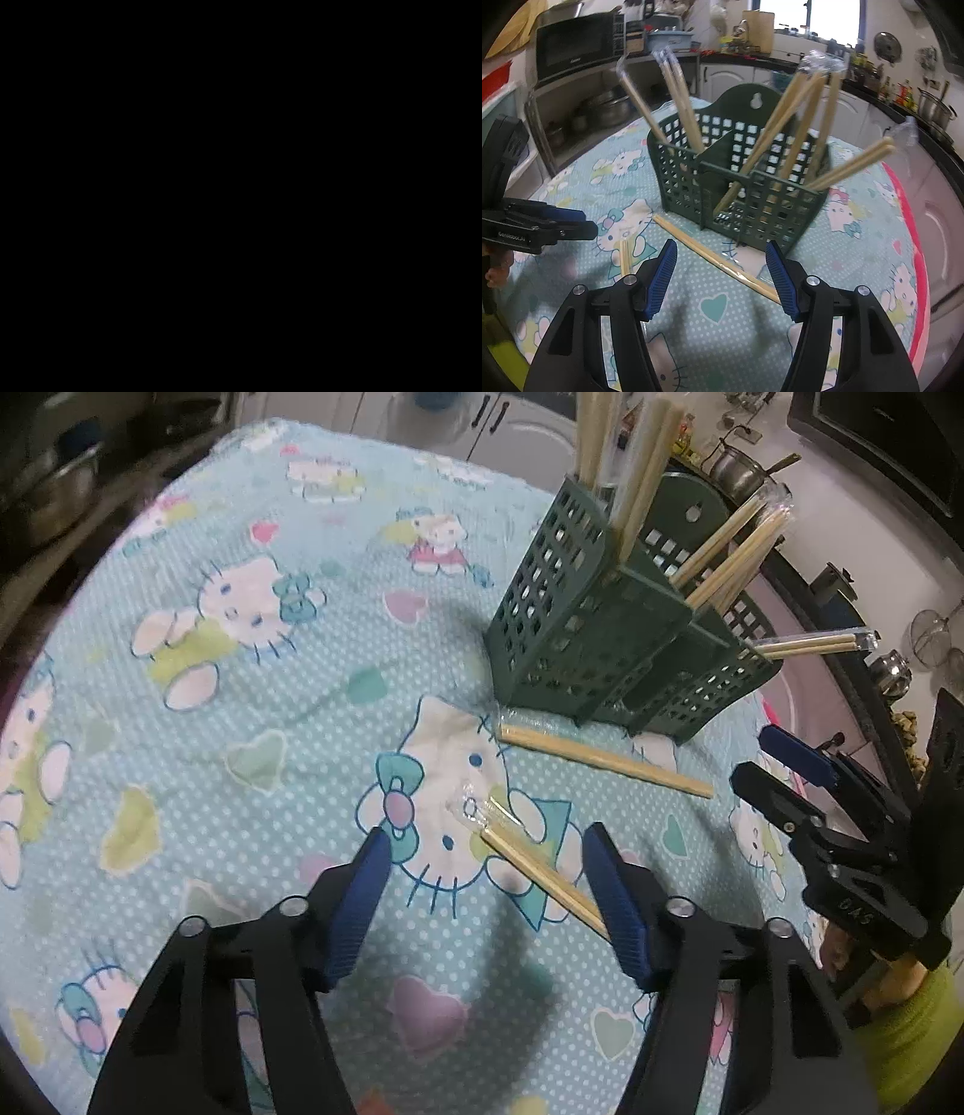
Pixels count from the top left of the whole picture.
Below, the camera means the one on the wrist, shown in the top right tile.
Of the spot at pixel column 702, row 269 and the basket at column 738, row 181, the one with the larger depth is the spot at pixel column 702, row 269.
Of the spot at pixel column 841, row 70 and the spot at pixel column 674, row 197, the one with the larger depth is the spot at pixel column 674, row 197.
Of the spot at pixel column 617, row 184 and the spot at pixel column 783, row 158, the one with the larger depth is the spot at pixel column 617, row 184.
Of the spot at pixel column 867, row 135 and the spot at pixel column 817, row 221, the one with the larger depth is the spot at pixel column 867, row 135.
